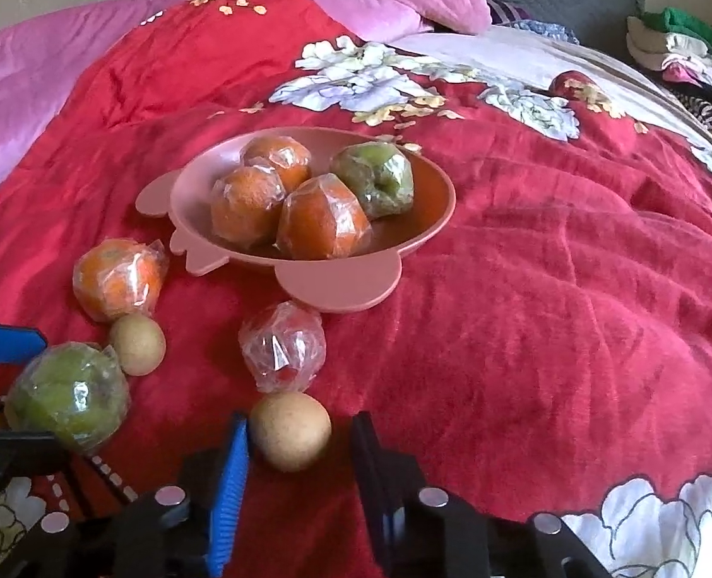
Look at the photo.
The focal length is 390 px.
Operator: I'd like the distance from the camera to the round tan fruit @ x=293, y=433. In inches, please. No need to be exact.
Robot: 4 inches
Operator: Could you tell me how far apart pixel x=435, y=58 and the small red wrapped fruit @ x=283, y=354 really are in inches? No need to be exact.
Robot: 20 inches
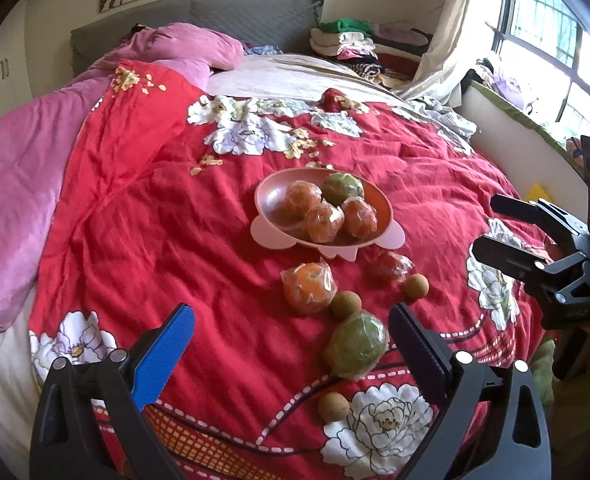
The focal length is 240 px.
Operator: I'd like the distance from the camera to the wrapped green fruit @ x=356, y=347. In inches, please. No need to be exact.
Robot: 6 inches
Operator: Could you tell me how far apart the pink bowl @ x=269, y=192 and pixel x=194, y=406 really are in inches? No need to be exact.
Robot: 9 inches
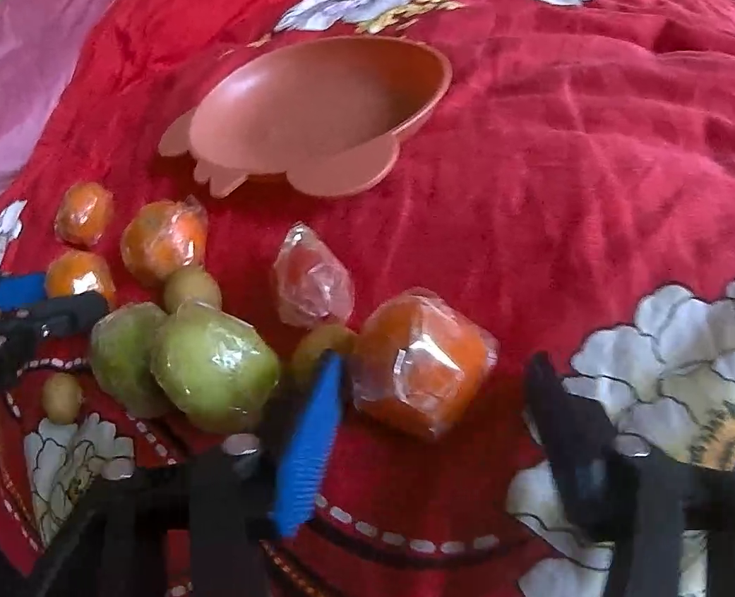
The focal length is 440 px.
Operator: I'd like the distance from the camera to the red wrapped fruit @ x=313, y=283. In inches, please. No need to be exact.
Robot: 6 inches
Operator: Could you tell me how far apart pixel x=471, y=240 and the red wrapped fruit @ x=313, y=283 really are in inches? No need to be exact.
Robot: 2 inches
